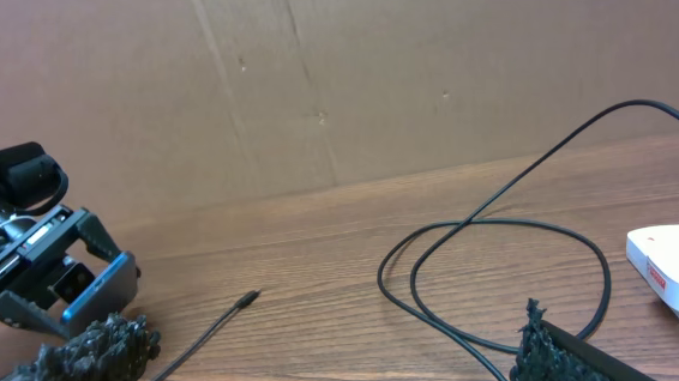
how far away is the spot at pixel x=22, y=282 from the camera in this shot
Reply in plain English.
Seen from the camera, the spot at pixel x=22, y=282 lies at a depth of 36.5 centimeters.
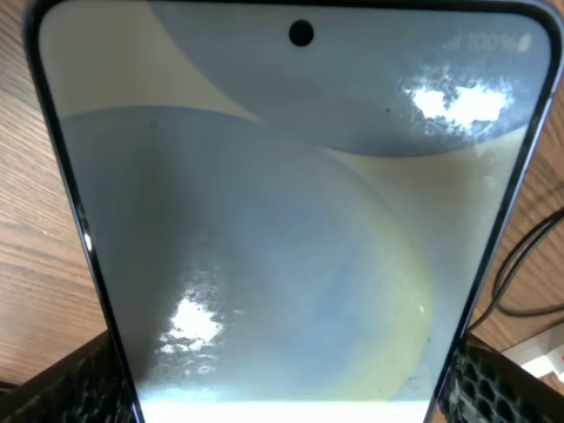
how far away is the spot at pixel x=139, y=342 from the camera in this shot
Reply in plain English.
Seen from the camera, the spot at pixel x=139, y=342 lies at a depth of 8.1 centimeters.
